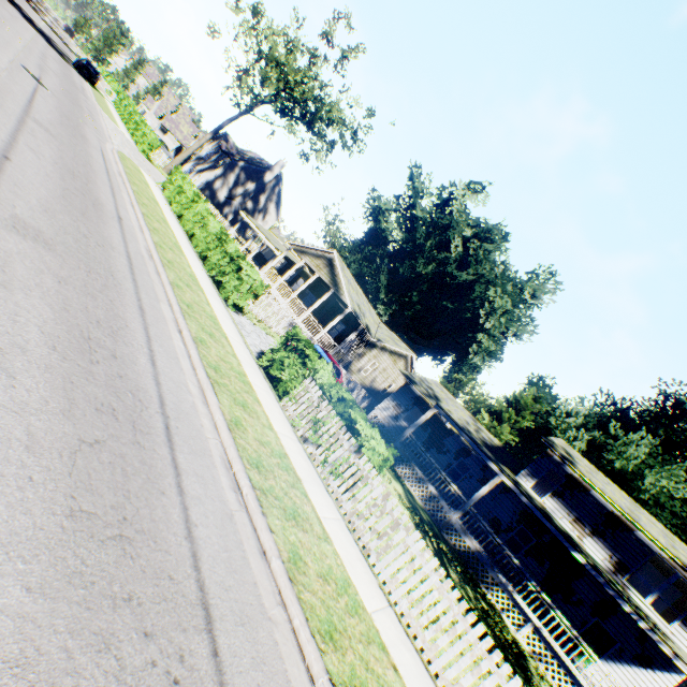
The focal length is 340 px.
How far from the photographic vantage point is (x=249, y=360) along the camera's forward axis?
10.7 metres

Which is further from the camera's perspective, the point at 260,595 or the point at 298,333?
the point at 298,333

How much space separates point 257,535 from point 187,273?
9743mm

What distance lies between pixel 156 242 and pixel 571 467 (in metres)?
23.8

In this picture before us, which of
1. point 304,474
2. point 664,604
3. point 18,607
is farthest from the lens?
point 664,604

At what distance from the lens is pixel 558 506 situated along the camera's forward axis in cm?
2031

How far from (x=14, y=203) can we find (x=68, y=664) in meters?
6.90

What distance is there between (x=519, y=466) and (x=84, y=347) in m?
28.2

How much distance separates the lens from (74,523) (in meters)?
2.91

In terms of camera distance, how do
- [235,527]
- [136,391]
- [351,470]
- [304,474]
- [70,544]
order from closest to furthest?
[70,544] → [235,527] → [136,391] → [304,474] → [351,470]

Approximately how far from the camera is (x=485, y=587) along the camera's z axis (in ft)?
56.0

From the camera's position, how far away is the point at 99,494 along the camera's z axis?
3289 millimetres

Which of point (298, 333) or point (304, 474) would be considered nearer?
point (304, 474)

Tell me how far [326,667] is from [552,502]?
21578mm

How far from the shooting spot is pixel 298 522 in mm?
5902

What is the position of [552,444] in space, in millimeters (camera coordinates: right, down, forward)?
(12926, 6280, 21266)

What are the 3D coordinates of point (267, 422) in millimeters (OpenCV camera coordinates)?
(-1781, 1857, 8086)

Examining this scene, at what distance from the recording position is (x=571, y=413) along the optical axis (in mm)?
38312

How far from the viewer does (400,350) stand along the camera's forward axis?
3009cm

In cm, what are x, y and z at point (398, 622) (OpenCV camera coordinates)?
(102, 514, 634)

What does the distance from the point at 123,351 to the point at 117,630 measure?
3.88 metres

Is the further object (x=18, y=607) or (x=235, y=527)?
(x=235, y=527)

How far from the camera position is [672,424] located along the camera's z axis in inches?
1524
